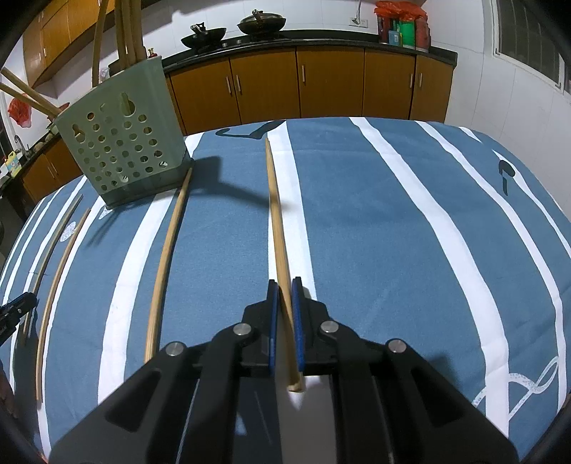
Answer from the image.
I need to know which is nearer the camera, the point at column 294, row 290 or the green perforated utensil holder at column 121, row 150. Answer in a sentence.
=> Checking the point at column 294, row 290 against the green perforated utensil holder at column 121, row 150, the one with less depth is the point at column 294, row 290.
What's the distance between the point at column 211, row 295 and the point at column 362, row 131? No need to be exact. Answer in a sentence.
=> Measured point to point, the point at column 211, row 295 and the point at column 362, row 131 are 29 cm apart.
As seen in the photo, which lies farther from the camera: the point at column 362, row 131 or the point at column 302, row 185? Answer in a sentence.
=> Comparing the point at column 362, row 131 with the point at column 302, row 185, the object at greater depth is the point at column 362, row 131.
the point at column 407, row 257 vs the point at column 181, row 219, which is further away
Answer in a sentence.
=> Of the point at column 407, row 257 and the point at column 181, row 219, the one farther from the camera is the point at column 181, row 219.
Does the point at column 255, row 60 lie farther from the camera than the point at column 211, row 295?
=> Yes.
